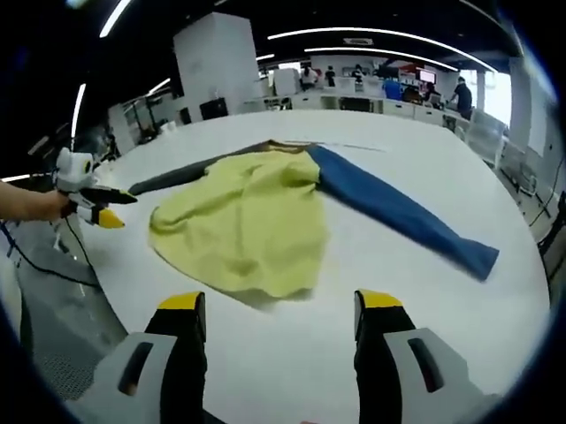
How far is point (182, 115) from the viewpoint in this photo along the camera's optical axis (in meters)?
2.987

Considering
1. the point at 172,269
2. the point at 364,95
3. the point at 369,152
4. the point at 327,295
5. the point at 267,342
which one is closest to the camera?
the point at 267,342

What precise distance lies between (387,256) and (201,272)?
21.9 cm

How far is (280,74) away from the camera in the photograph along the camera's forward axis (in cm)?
197.1

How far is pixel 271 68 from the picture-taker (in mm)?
4235

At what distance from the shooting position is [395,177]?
31.3 centimetres

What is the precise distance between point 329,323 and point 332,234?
0.373 ft

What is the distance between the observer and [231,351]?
0.130 m

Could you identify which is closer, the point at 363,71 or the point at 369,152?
the point at 369,152

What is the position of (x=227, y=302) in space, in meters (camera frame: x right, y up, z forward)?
(-0.053, -0.093, 0.172)

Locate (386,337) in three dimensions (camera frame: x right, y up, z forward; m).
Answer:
(0.044, -0.051, 0.054)

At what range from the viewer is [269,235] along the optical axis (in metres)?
0.227

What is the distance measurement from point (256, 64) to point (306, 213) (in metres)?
3.712

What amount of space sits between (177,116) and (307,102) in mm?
2732

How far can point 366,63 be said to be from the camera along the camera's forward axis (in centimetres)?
379.8

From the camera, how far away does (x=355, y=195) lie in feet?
0.869

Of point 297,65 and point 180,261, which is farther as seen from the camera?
point 297,65

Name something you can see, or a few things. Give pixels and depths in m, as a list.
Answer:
- blue sleeve [398, 212]: 0.224 m
- grey sleeve [181, 177]: 0.428 m
- garment [243, 225]: 0.237 m
